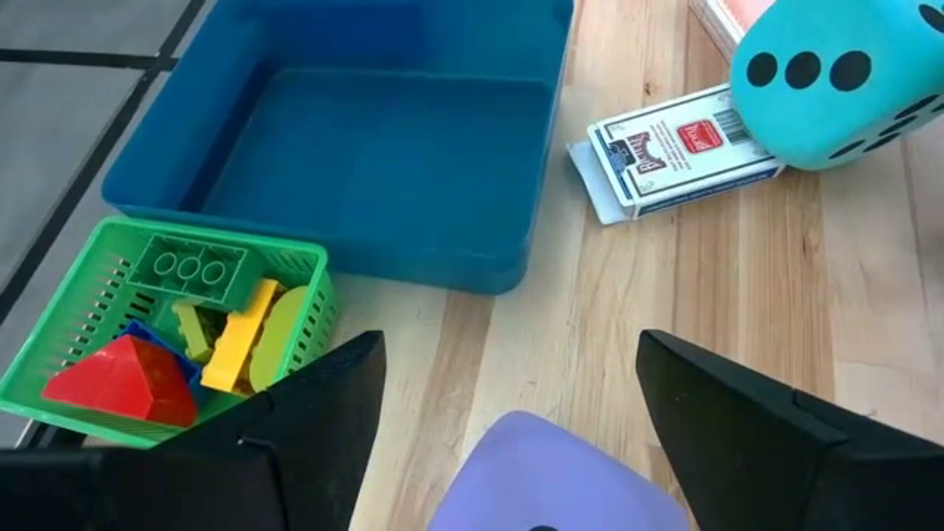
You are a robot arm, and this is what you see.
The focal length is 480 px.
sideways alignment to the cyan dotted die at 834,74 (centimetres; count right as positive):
15.4
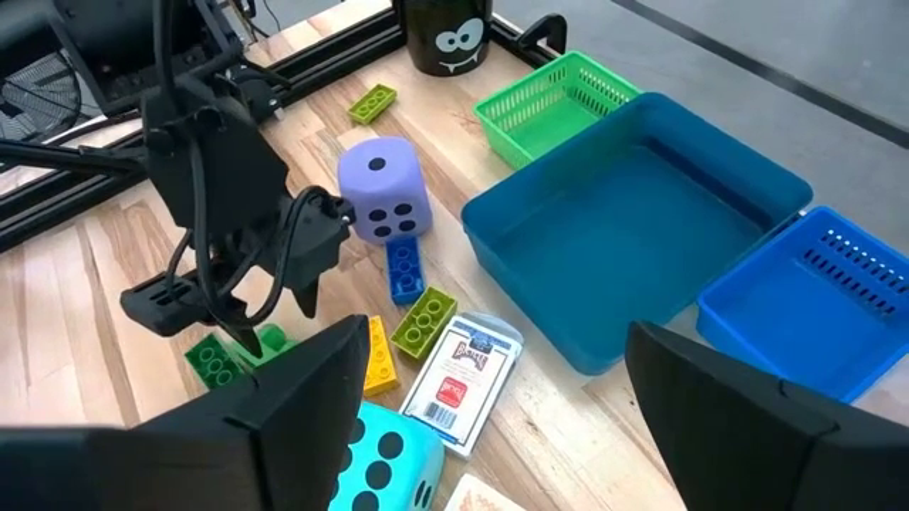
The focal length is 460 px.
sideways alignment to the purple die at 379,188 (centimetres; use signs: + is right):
-8.1
